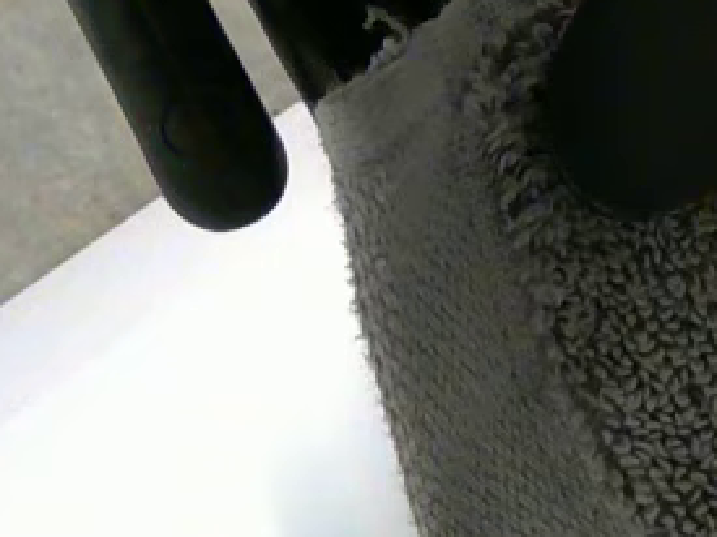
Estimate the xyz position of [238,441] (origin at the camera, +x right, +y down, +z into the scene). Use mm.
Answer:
(-42, 62, 386)

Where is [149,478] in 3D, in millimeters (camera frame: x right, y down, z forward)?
(-75, 77, 399)

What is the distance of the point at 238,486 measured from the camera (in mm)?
365

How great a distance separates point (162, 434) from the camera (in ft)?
1.364

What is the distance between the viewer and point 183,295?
49.6 centimetres

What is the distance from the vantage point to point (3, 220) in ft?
1.924

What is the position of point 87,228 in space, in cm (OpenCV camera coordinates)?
(-14.9, -2.4, 59.8)

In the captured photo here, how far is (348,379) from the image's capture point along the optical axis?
37.8 centimetres

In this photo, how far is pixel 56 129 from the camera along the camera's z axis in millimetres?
577

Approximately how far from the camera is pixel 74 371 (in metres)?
0.492

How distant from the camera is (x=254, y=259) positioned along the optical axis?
489 mm

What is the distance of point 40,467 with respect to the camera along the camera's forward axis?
442 mm
